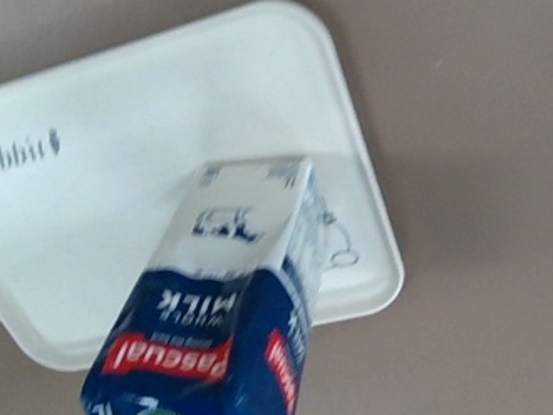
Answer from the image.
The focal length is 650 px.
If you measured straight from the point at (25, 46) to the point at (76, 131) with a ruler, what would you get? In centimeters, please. approximately 6cm
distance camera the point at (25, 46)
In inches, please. approximately 16in
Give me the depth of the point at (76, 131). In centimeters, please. approximately 42cm
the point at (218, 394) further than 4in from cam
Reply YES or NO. YES
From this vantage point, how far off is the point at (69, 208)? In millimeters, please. approximately 453mm
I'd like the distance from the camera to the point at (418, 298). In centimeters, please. approximately 45cm
